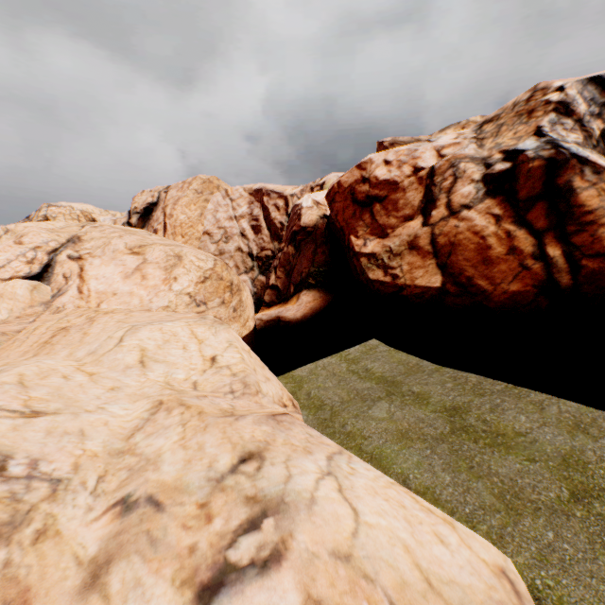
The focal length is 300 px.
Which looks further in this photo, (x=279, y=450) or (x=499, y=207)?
(x=499, y=207)

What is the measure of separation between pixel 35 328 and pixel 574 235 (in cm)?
2941

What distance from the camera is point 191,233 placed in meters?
57.4

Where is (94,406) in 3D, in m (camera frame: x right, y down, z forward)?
(-5.12, 2.54, 7.43)

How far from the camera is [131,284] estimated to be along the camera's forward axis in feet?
66.4

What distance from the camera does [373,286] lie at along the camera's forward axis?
2445cm

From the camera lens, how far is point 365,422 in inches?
414

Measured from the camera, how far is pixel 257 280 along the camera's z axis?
51.0 metres

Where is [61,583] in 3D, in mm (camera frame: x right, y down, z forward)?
(-2920, 3414, 3672)

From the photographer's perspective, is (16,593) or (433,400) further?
(433,400)

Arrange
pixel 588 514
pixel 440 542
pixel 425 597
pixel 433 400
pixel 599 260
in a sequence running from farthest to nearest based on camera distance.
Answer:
pixel 599 260 > pixel 433 400 > pixel 588 514 > pixel 440 542 > pixel 425 597

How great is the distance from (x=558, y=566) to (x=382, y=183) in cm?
2501

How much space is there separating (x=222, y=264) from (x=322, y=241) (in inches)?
537

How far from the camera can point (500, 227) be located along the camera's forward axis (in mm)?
20109

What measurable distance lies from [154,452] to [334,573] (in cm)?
388

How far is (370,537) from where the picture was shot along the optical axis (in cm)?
479

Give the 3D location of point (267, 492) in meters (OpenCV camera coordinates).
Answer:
(-0.58, 3.12, 4.96)

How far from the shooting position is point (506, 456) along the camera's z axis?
304 inches

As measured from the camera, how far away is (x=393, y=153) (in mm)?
25281

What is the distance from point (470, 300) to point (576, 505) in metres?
17.3

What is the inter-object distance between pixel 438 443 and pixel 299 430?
14.5 feet

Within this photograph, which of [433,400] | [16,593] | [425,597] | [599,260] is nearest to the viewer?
[16,593]

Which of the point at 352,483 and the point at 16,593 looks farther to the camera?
the point at 352,483
